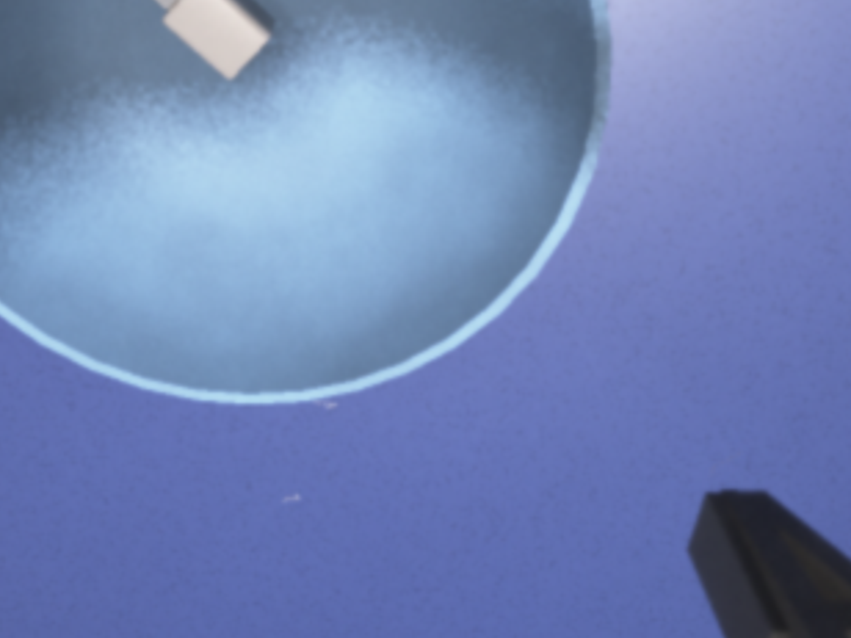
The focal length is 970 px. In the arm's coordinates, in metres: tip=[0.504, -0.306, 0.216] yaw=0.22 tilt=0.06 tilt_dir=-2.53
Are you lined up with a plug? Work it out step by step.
Plug: at (200, 4)
Spot straight below the gripper: (306, 28)
Offset right in the image ≈ -0.025 m
Offset up in the image ≈ 0.010 m
Image right, in the arm's axes = (cos(yaw), sin(yaw)) = (cos(0.22), sin(0.22)) = (0.976, 0.218)
Image up, in the arm's axes = (-sin(yaw), cos(yaw)) = (-0.218, 0.976)
Move = offset right × image right + offset up × image up = -0.025 × (0.976, 0.218) + 0.010 × (-0.218, 0.976) = (-0.027, 0.004) m
New position = tip + move = (0.504, -0.306) + (-0.027, 0.004) = (0.477, -0.302) m
Distance to move = √((-0.027)² + 0.004²) = 0.027 m
Lined up (within 0.02 m)? 0.027 ≥ 0.02, so no
